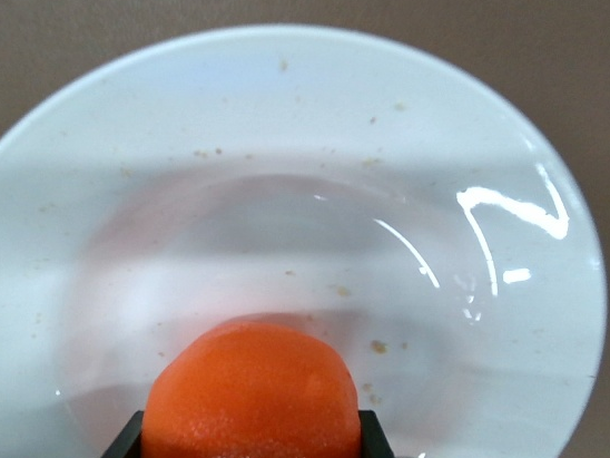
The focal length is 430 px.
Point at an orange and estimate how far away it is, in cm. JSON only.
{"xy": [252, 421], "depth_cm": 12.7}
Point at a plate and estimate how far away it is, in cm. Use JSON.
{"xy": [326, 182], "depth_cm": 15.1}
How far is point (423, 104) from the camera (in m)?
0.127
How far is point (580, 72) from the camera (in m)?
0.153
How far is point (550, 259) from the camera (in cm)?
14.6
